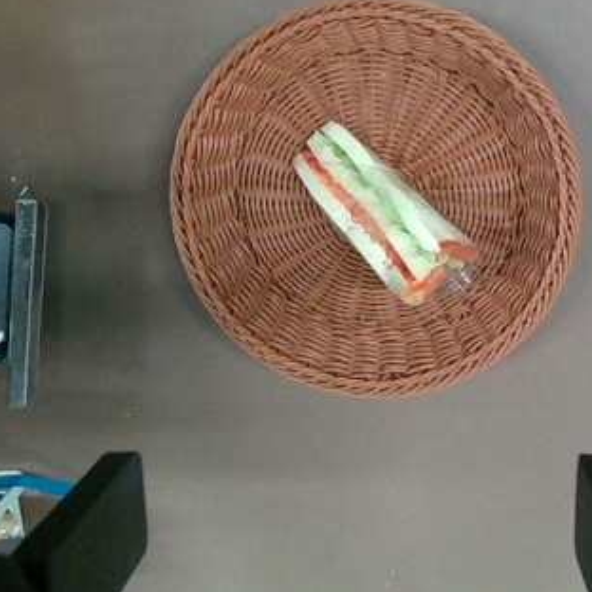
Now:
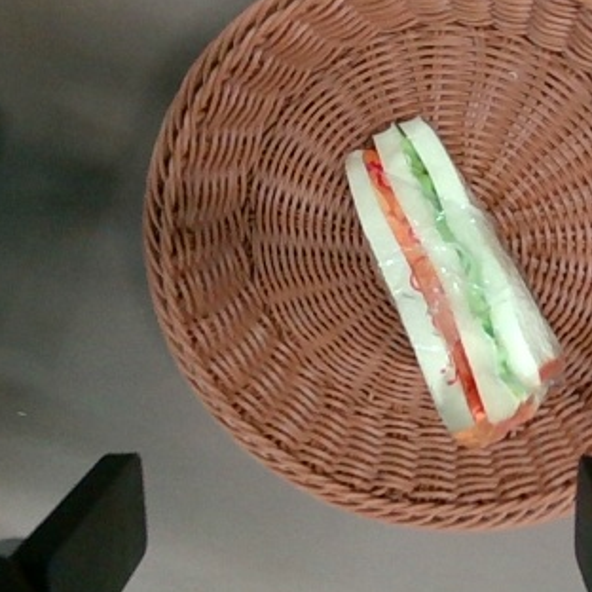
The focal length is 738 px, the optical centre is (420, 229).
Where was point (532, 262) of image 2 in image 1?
[435, 192]
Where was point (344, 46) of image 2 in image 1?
[270, 90]
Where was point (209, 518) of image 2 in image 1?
[280, 449]
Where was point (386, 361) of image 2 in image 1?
[364, 292]
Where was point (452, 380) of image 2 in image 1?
[390, 266]
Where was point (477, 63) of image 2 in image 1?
[358, 75]
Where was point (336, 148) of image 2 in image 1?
[286, 158]
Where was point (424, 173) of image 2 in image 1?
[343, 153]
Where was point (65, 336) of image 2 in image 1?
[143, 347]
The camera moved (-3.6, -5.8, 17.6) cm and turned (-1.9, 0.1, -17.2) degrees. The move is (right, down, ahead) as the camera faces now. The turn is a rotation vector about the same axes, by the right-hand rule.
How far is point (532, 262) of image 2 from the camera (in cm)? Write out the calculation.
Match in image 1: (435, 192)
Lens distortion: small
Corrected for the turn = (435, 192) rotated by (1.9, -0.1, 17.2) degrees = (448, 174)
Parallax in y = 174 - 262 = -88 px
Pixels from centre = 174 - 229 = -55 px
Depth = (focal length * move down - pixels from centre * move ahead) / parallax = (738 * (-5.8) - (-55) * 17.6) / (-88) = (-4280.4 - (-968)) / (-88) = -3312.4 / (-88) = 37.6 cm
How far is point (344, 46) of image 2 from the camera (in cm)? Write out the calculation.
Match in image 1: (270, 90)
Lens distortion: small
Corrected for the turn = (270, 90) rotated by (1.9, -0.1, 17.2) degrees = (319, 26)
Parallax in x = 319 - 344 = -25 px
Pixels from centre = 319 - 420 = -101 px
Depth = (focal length * move right - pixels from centre * move ahead) / parallax = (738 * (-3.6) - (-101) * 17.6) / (-25) = (-2656.8 - (-1777.6)) / (-25) = -879.2 / (-25) = 35.2 cm
